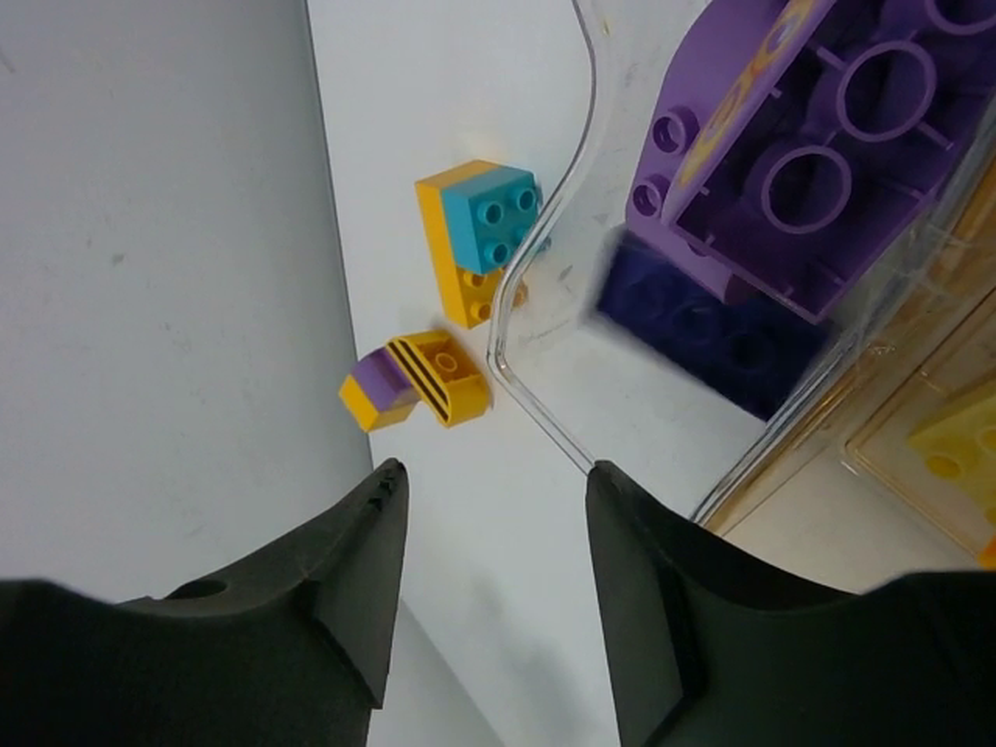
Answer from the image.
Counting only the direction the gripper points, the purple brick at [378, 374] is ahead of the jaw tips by 5.9 inches.
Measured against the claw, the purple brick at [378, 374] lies left.
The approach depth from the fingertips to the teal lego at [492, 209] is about 4.6 inches.
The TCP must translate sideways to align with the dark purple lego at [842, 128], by 2.1 inches to the right.
